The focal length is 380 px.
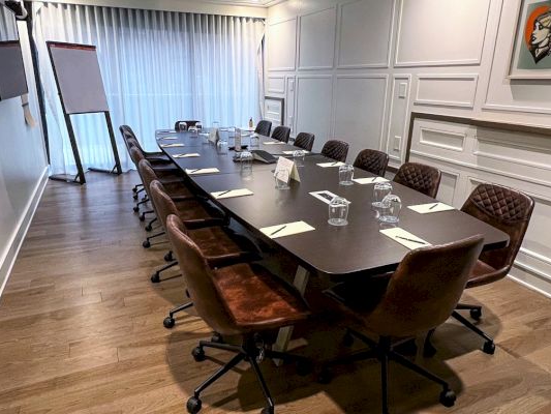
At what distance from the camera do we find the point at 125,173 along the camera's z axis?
5.79 m

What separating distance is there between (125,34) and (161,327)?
499 cm

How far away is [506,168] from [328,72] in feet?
9.06

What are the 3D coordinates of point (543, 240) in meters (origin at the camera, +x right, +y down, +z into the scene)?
(1.88, 0.24, 2.70)

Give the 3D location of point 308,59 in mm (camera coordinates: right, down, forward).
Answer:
(464, -2070, 5395)

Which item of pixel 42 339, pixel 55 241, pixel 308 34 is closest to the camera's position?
pixel 42 339

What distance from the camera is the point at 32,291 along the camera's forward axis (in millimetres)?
2623

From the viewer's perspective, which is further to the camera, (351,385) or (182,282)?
(182,282)

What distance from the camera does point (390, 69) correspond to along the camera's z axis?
3.95m

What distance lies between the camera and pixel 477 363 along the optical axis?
2.03m

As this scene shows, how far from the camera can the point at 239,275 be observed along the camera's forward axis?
1885 mm

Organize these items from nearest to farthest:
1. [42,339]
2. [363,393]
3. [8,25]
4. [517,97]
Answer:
[363,393] < [42,339] < [517,97] < [8,25]

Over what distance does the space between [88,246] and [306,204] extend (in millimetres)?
2187

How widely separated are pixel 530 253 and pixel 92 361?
9.69ft

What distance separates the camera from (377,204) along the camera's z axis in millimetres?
2075

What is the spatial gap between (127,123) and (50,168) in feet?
4.24

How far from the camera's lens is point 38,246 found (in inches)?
129

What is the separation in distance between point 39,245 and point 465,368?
3329 millimetres

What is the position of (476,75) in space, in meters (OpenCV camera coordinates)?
(1.58, -1.04, 3.03)

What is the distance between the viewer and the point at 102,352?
205 cm

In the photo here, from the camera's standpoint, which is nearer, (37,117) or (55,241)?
(55,241)

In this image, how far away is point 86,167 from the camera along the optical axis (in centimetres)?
584
